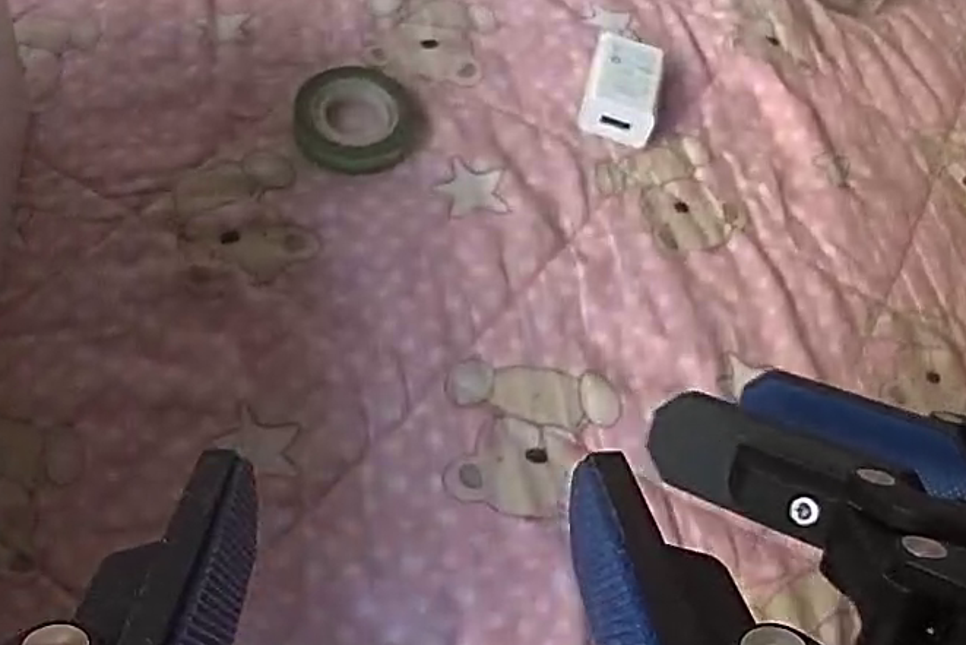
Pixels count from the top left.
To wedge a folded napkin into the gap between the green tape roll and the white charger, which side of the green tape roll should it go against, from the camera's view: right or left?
right
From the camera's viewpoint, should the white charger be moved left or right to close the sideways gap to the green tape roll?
left
